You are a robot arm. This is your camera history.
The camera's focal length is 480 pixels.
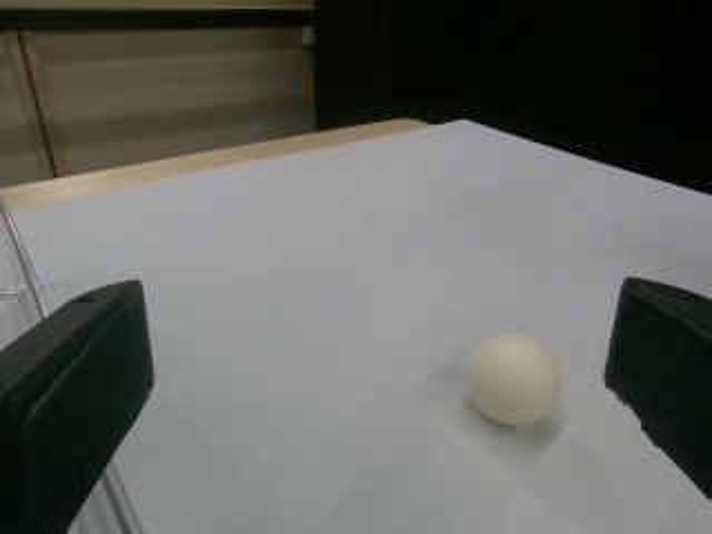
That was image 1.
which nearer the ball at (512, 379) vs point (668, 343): Point (668, 343).
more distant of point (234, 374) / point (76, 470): Point (234, 374).
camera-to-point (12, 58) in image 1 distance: 121.4 cm.
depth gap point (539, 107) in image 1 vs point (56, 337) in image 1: 95.6 cm.
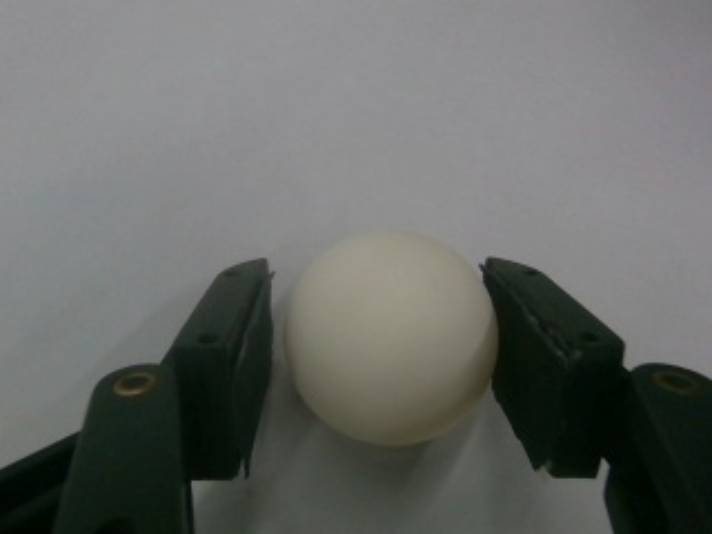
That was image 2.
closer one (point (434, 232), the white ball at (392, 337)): The white ball at (392, 337).
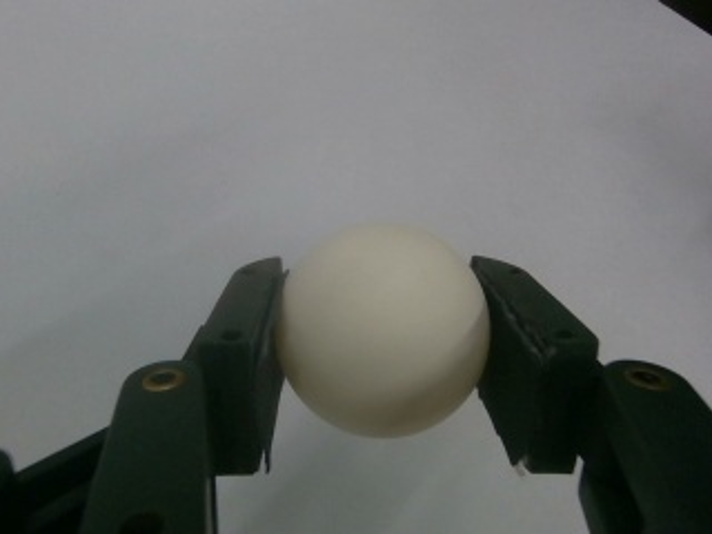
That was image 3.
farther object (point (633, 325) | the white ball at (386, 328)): Point (633, 325).
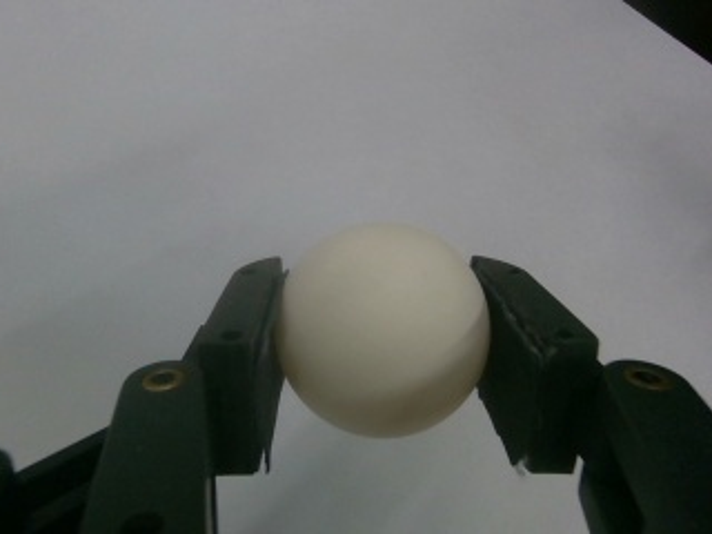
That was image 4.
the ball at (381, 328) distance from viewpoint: 6.6 cm.
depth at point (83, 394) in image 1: 6.5 cm.
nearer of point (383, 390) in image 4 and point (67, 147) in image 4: Point (383, 390) in image 4.
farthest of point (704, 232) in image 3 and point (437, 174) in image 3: Point (704, 232) in image 3.
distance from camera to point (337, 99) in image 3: 24.5 cm.
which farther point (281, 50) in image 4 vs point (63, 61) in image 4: Point (281, 50) in image 4.
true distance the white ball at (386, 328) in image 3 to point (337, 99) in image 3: 20.2 cm.
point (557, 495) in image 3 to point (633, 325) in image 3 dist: 9.2 cm.
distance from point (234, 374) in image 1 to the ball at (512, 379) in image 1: 12.8 cm.
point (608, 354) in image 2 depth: 6.7 cm.
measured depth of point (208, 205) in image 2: 12.8 cm.
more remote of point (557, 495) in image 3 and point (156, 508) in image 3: Point (557, 495) in image 3.
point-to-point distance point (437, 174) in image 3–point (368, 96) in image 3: 5.7 cm.
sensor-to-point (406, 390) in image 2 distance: 7.1 cm.
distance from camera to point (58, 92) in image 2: 14.0 cm.
